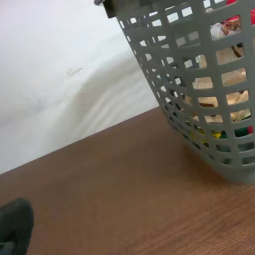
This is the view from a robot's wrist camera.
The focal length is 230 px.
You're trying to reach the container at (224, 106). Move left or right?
Right
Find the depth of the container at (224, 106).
23.2 centimetres
